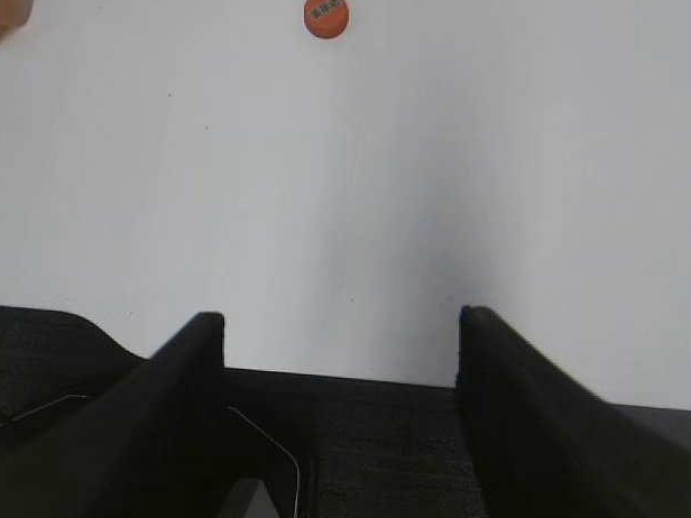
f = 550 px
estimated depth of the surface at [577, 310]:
34.0 cm.
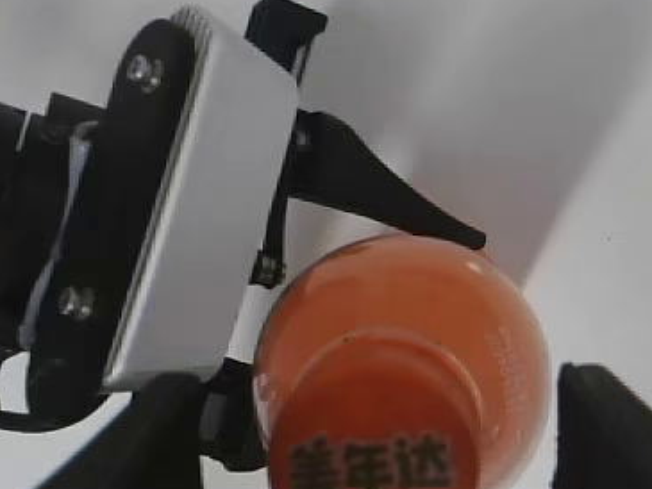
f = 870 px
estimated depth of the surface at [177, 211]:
16.4 cm.
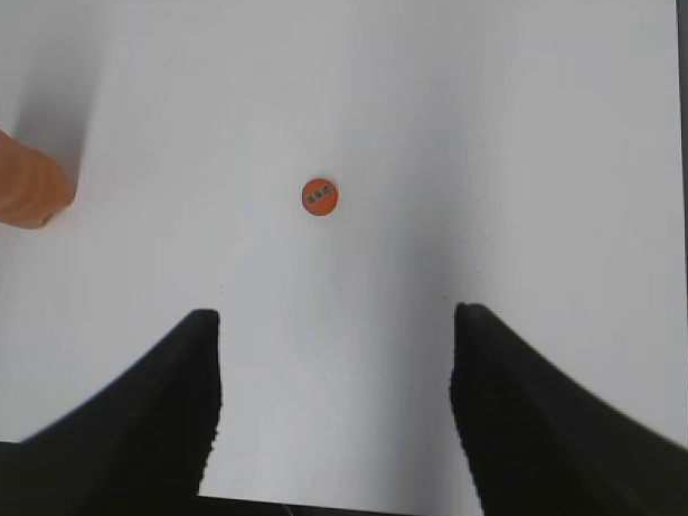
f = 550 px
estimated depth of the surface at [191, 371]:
9.7 cm.
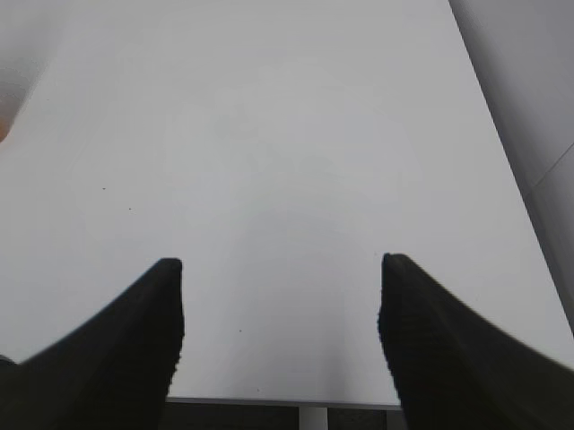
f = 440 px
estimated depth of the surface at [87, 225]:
36.8 cm.
